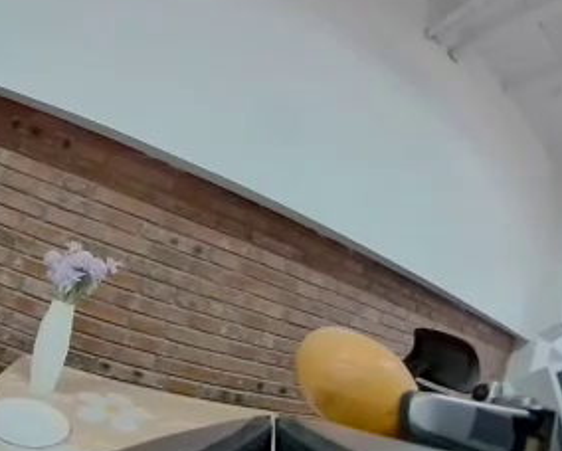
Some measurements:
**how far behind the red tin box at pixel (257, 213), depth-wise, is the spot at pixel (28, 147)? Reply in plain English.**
No red tin box in view, so I can't say.

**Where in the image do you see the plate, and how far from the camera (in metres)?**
(30, 424), 0.36 m

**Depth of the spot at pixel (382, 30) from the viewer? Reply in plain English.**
Close to 1.38 m.

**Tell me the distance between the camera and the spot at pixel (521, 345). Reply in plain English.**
Somewhere near 1.89 m.

